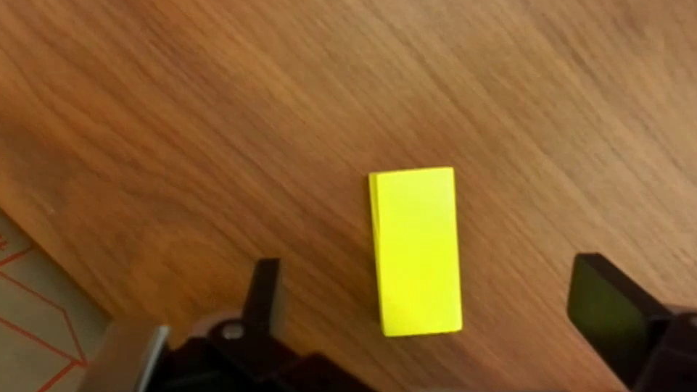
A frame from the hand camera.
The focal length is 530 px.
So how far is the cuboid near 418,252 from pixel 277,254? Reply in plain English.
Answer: Close to 6 centimetres.
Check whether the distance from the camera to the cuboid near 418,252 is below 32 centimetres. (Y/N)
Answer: Y
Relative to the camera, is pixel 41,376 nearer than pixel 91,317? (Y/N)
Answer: Y
